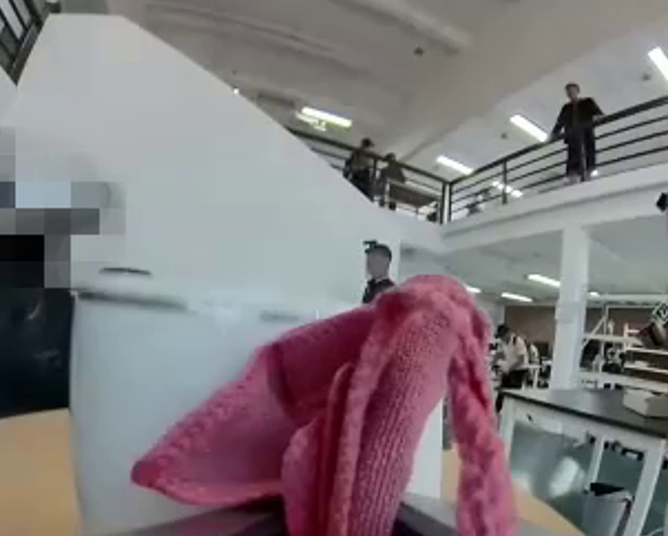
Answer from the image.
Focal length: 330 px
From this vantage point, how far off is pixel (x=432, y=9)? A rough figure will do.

166in

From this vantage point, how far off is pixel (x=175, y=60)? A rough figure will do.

96in

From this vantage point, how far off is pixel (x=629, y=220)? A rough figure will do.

99in

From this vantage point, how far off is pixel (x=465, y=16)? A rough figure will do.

165in

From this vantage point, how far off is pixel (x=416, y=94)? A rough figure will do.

220in

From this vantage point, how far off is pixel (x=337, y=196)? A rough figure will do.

111in

